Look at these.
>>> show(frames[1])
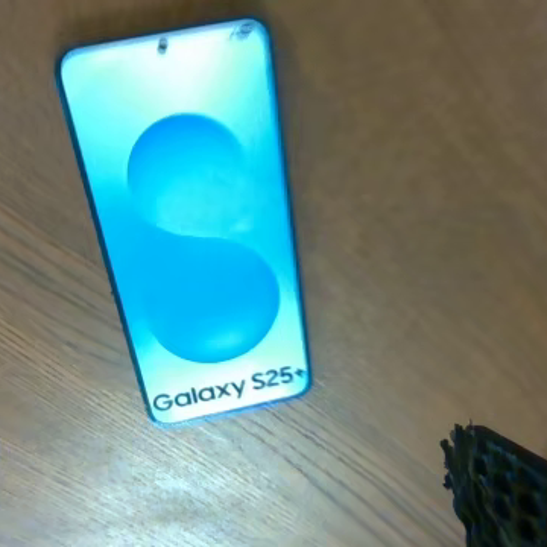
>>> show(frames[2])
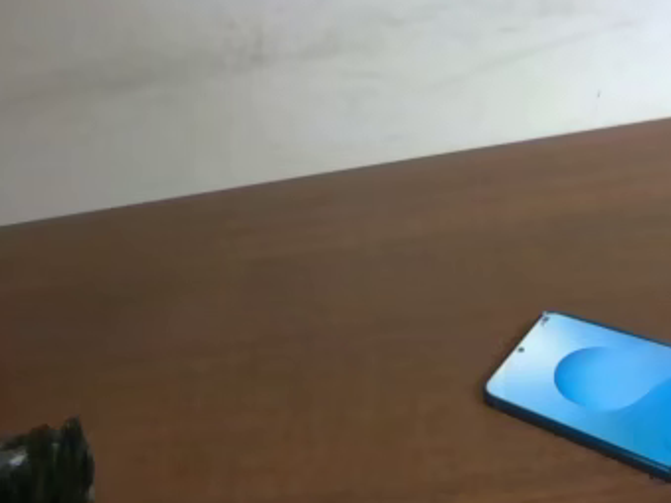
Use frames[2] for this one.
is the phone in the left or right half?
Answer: right
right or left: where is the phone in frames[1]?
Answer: left
